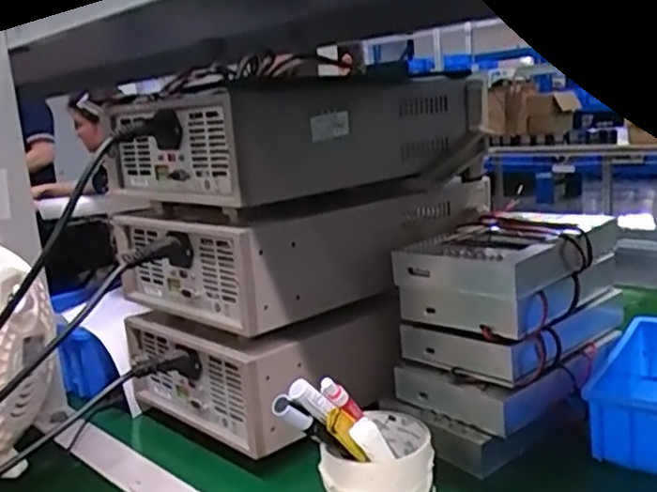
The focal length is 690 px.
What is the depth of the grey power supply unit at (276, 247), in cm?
70.3
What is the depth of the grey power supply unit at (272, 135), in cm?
70.0
